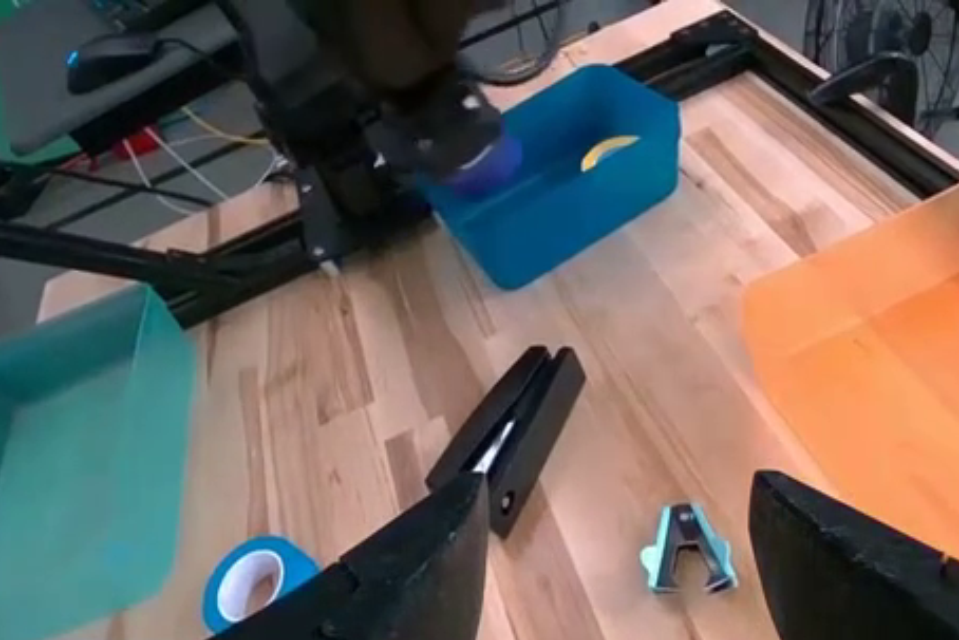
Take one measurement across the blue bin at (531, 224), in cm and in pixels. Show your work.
Actual size: about 18.7 cm
Opposite edges: (458, 237), (671, 100)
Apparent size = sqrt((671 - 458)^2 + (237 - 100)^2) = 253 px
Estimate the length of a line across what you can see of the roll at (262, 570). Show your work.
Actual size: about 6.1 cm
Opposite edges: (204, 604), (299, 549)
Apparent size = sqrt((299 - 204)^2 + (604 - 549)^2) = 110 px
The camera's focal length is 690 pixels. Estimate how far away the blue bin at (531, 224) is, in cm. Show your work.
Depth = focal length * actual size / apparent size = 690 * 18.7 / 253 = 51.0 cm
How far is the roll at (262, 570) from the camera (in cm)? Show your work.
Depth = focal length * actual size / apparent size = 690 * 6.1 / 110 = 38.3 cm
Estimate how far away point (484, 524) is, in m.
0.101
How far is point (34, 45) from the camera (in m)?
1.020
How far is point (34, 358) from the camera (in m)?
0.568
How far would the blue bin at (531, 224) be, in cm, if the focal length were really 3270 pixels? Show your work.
Depth = focal length * actual size / apparent size = 3270 * 18.7 / 253 = 241.7 cm
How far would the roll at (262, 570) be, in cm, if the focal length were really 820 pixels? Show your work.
Depth = focal length * actual size / apparent size = 820 * 6.1 / 110 = 45.5 cm
